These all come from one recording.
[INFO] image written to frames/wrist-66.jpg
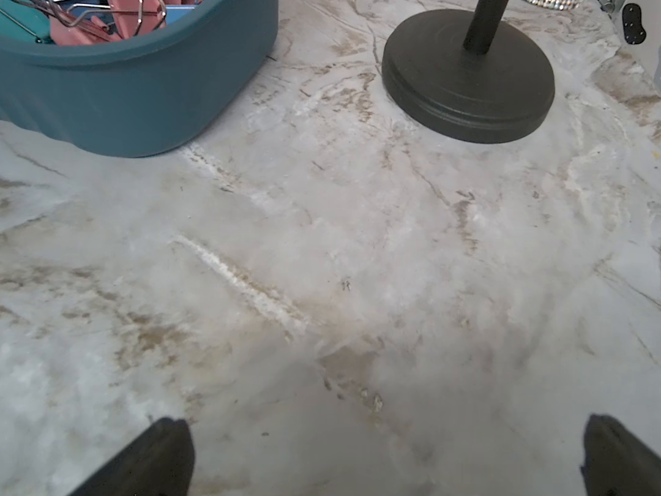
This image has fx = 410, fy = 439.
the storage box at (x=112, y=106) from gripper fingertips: 159 mm
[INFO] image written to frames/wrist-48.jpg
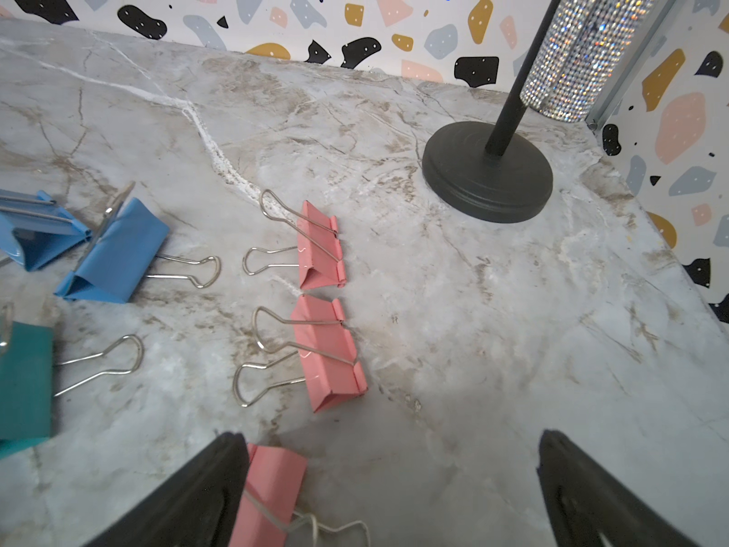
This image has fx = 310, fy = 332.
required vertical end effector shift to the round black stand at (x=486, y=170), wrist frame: up 47 mm
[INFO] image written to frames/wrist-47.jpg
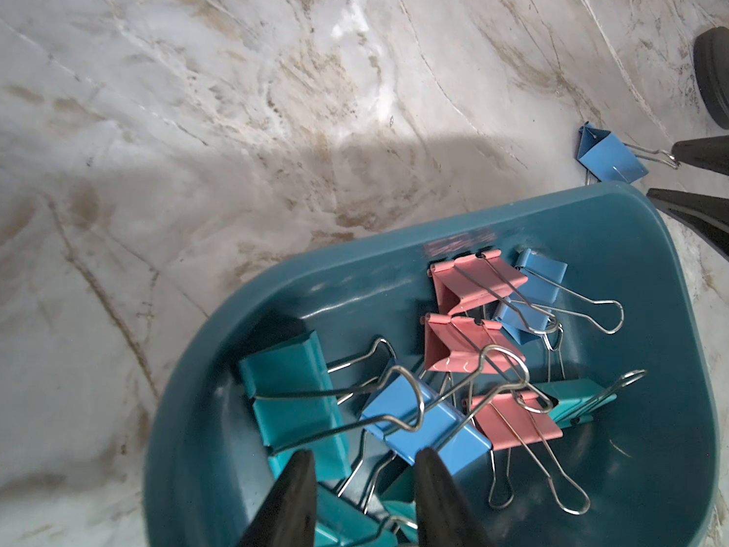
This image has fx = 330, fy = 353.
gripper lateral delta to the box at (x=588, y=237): right 124 mm
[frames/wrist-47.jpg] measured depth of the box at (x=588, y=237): 185 mm
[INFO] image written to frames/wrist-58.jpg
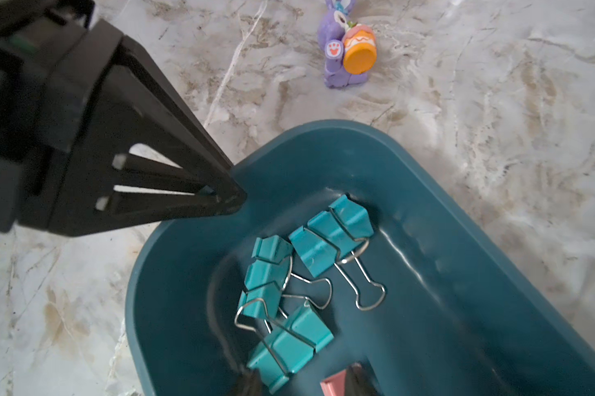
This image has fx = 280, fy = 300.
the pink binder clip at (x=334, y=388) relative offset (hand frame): right 17 mm, down 61 mm, forward 39 mm
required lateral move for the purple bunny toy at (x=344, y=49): right
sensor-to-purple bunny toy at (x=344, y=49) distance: 207 mm
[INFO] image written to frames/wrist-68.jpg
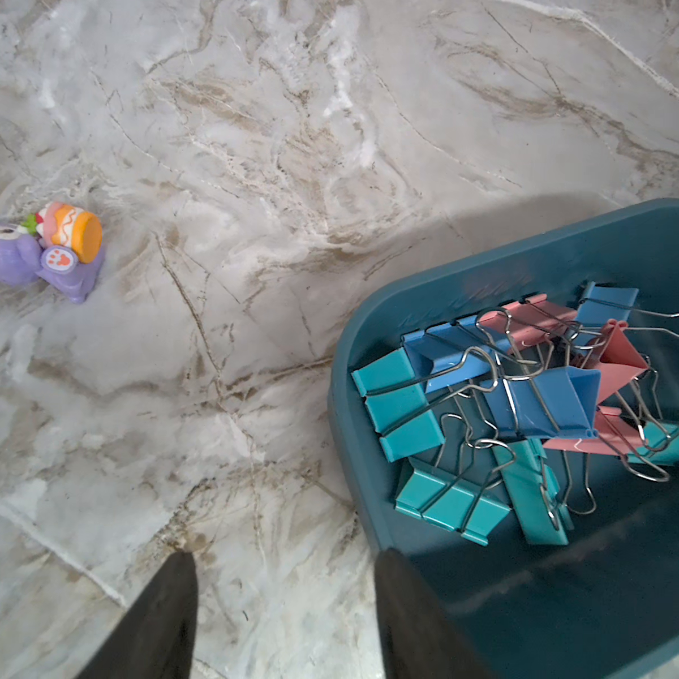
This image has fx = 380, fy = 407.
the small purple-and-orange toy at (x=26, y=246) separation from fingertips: 183 mm
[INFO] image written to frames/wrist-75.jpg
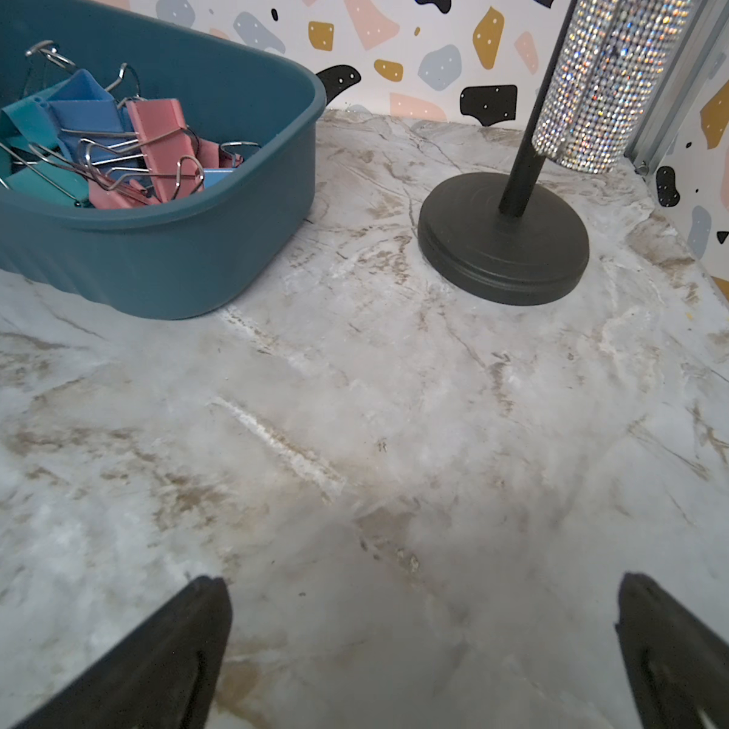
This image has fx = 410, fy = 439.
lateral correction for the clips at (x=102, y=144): left
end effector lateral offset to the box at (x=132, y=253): left 115 mm
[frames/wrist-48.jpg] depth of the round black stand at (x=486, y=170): 241 mm
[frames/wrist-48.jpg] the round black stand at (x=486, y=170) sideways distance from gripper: right 72 mm
